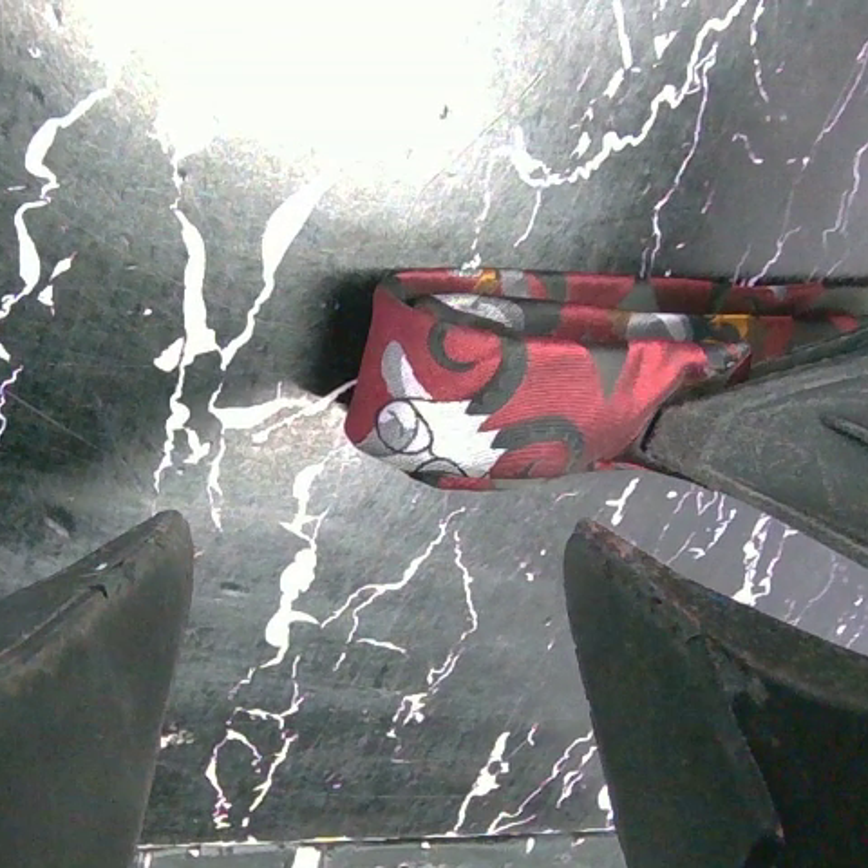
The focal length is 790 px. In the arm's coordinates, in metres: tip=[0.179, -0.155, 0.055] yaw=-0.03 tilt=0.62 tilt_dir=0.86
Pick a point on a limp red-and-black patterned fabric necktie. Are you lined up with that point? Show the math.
Limp red-and-black patterned fabric necktie: at (527, 366)
Going straight down, the gripper lands at: (303, 451)
Gap right in the image ≈ 0.034 m
Gap up in the image ≈ 0.028 m
Image right, in the arm's axes = (cos(yaw), sin(yaw)) = (cos(-0.03), sin(-0.03)) = (1.000, -0.030)
Image up, in the arm's axes = (-sin(yaw), cos(yaw)) = (0.030, 1.000)
Move = gap right * image right + gap up * image up = 0.034 * (1.000, -0.030) + 0.028 * (0.030, 1.000) = (0.035, 0.027) m
New position = tip + move = (0.179, -0.155) + (0.035, 0.027) = (0.214, -0.128) m
Length of the move = sqrt(0.035^2 + 0.027^2) = 0.044 m
Lined up (within 0.02 m)? 0.044 >= 0.02, so no
